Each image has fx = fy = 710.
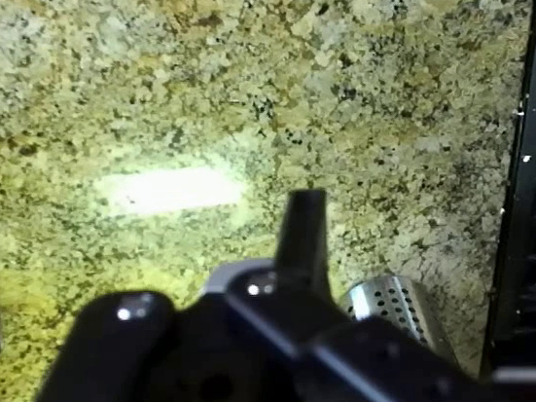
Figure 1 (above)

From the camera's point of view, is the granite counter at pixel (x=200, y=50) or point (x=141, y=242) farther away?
Point (x=141, y=242)
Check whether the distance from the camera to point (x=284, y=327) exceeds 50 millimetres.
Yep
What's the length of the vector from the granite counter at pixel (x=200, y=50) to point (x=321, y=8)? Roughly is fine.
113 millimetres
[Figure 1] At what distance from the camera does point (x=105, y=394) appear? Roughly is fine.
96 millimetres
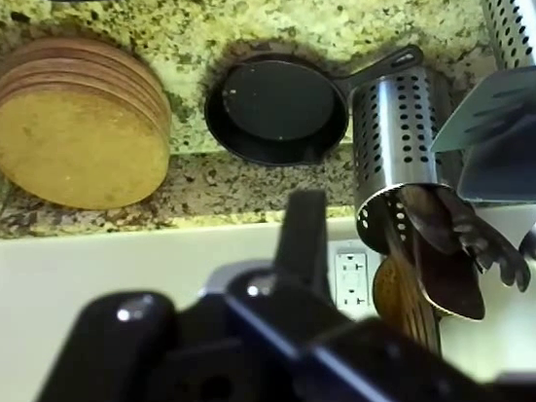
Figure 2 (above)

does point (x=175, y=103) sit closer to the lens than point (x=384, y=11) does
Nope
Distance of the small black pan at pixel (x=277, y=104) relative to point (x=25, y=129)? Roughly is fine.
256 millimetres
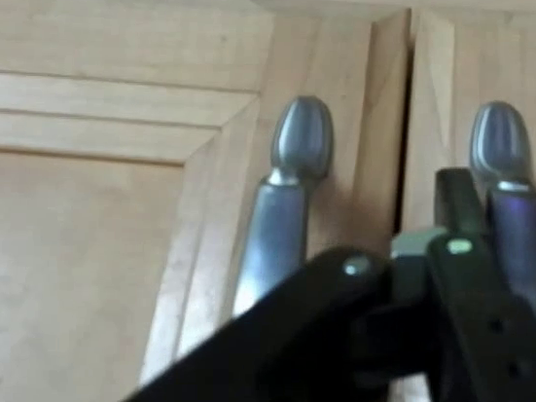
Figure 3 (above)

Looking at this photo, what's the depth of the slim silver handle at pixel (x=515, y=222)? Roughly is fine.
151 millimetres
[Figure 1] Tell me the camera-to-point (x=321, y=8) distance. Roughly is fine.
625 millimetres
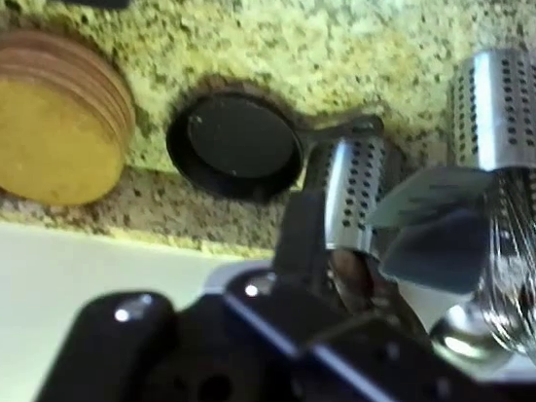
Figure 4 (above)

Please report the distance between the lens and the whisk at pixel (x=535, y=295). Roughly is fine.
635 millimetres
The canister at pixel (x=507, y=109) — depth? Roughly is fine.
641 millimetres
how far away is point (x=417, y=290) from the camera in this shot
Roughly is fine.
685 millimetres
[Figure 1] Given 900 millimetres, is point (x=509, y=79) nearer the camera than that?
Yep
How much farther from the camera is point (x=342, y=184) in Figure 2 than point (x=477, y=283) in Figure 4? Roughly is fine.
289 millimetres
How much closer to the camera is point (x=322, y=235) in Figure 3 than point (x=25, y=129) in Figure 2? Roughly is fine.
586 millimetres
